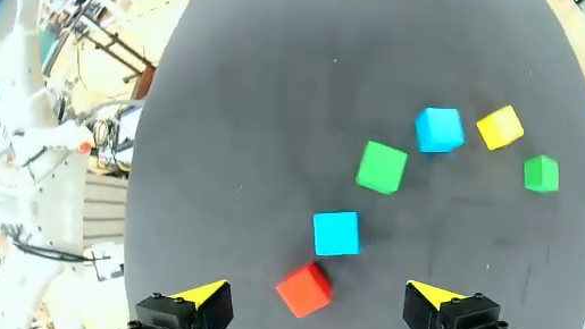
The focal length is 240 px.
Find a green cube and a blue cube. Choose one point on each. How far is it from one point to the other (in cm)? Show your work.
Green cube: at (381, 167), depth ≈ 16.5 cm
Blue cube: at (337, 233), depth ≈ 16.5 cm
Offset across the image ≈ 5.5 cm
Depth offset = 16.5 - 16.5 = 0.0 cm
Total distance = √(offset across the image² + depth offset²) = √(5.5² + 0.0²) = 5.5 cm
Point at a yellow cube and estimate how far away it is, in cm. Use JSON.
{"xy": [500, 127], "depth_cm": 16.3}
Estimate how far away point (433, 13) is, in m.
0.198
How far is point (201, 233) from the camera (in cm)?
20.2
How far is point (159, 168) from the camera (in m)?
0.209
